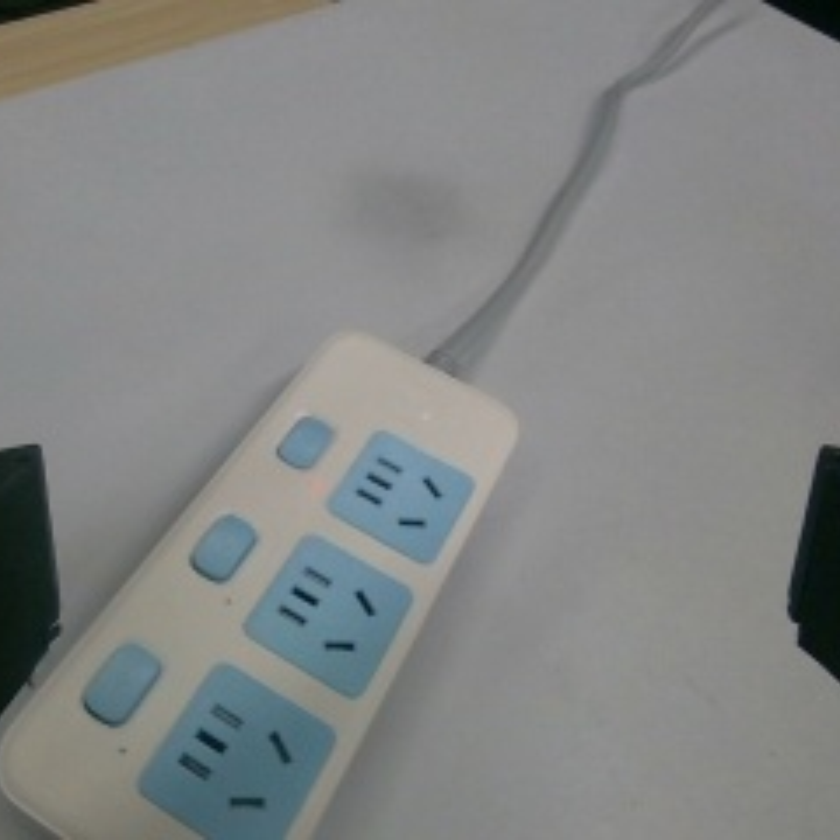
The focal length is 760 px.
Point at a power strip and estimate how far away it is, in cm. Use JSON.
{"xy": [187, 736], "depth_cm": 17.6}
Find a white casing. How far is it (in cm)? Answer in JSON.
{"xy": [71, 761], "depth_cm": 16.9}
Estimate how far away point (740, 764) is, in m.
0.219
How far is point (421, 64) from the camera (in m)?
0.420
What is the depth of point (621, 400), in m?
0.296
